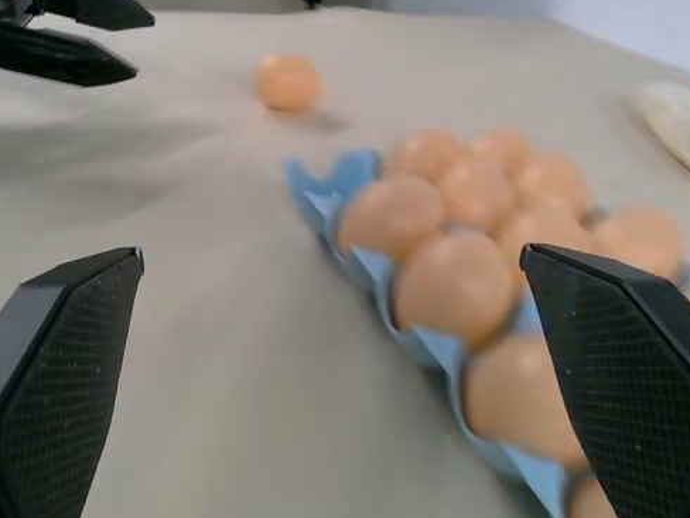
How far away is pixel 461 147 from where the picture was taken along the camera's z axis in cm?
28.6

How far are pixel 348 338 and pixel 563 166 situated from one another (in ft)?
0.464

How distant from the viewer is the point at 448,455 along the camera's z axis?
0.634 feet

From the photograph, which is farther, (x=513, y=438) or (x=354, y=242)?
(x=354, y=242)

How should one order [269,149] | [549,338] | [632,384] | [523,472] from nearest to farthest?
[632,384] → [549,338] → [523,472] → [269,149]

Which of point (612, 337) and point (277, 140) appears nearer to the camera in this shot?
point (612, 337)

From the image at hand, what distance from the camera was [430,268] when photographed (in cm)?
20.2

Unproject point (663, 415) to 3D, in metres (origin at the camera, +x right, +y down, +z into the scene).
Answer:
(0.037, 0.018, 0.069)

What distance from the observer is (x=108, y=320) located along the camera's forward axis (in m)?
0.083

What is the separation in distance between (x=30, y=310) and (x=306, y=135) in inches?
13.15

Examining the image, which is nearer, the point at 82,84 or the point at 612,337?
the point at 612,337

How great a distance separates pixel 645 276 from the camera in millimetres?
81

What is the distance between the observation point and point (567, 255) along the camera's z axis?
9.4 cm

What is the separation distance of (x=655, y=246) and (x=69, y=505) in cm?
24.0

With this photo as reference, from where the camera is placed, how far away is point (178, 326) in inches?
8.69

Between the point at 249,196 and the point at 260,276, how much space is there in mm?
71

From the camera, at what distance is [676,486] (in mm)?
67

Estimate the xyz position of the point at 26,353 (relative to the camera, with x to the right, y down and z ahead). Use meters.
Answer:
(-0.036, 0.011, 0.062)

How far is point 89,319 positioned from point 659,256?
0.233 m

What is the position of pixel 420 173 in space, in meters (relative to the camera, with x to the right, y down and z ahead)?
(0.037, -0.043, 0.278)

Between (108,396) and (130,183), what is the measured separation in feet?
0.795

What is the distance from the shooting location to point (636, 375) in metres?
0.073

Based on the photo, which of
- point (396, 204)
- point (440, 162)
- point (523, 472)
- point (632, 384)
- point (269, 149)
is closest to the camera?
point (632, 384)
